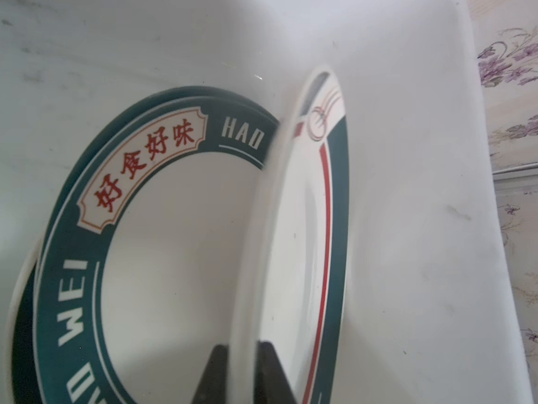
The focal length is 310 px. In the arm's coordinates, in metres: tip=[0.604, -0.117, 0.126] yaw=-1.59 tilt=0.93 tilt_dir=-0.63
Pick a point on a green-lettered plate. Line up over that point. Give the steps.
Green-lettered plate: pixel (64, 291)
Where the gripper would land: (157, 325)
Offset right in the image ~ -0.042 m
Offset up in the image ~ 0.017 m
Image right, in the arm's axes = (cos(yaw), sin(yaw)) = (cos(-1.59), sin(-1.59)) = (-0.019, -1.000)
Image up, in the arm's axes = (-sin(yaw), cos(yaw)) = (1.000, -0.019)
Move = offset right * image right + offset up * image up = -0.042 * (-0.019, -1.000) + 0.017 * (1.000, -0.019) = (0.018, 0.042) m
Goal = tip + move = (0.604, -0.117) + (0.018, 0.042) = (0.622, -0.075) m
Length of the move = sqrt(0.018**2 + 0.042**2) = 0.046 m
Lined up already (within 0.02 m)? 0.046 >= 0.02, so no
